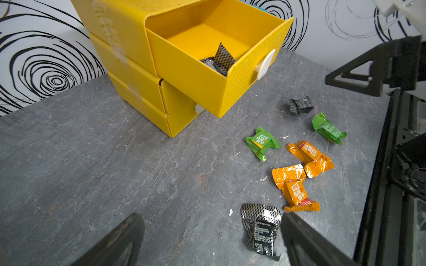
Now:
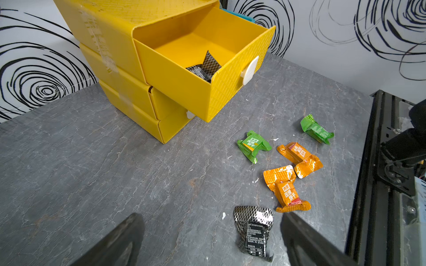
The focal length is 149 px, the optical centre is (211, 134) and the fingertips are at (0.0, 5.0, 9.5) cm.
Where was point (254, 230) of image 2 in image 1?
[262, 229]
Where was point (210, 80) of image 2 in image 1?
[225, 74]
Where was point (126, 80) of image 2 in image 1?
[137, 71]
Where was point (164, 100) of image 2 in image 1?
[174, 93]
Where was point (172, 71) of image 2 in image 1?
[186, 63]
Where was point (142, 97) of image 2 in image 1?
[152, 90]
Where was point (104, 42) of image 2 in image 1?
[115, 32]
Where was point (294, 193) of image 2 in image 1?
[304, 193]
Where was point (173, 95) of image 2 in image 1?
[185, 88]
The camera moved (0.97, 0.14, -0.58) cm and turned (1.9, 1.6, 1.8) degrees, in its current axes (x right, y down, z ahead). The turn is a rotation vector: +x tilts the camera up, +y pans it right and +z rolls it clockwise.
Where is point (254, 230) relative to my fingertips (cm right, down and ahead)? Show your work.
Match in image 1: (262, 229)
Lens distortion: small
Without the rotation = (262, 229) rotated by (-1.9, -1.6, -1.8) degrees = (262, 234)
Parallax in x = 262 - 254 = 8 px, too small to triangulate
Depth ≈ 24.9 cm
Right of the camera ≈ 7.3 cm
Down from the camera ≈ 15.1 cm
From the fingertips = (right, down, depth) - fingertips = (7.3, 15.1, 24.9) - (0.0, 5.0, 9.5) = (7.3, 10.1, 15.4) cm
Between the fingers? no
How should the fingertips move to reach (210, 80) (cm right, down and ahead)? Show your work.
Match in image 1: (225, 74)
Lens distortion: small
Without the rotation = (225, 74) rotated by (-1.9, -1.6, -1.8) degrees = (219, 79)
Parallax in x = 219 - 210 = 9 px, too small to triangulate
Depth ≈ 22.5 cm
Right of the camera ≈ -0.2 cm
Down from the camera ≈ -7.6 cm
From the fingertips = (right, down, depth) - fingertips = (-0.2, -7.6, 22.5) - (0.0, 5.0, 9.5) = (-0.2, -12.6, 13.0) cm
Between the fingers? no
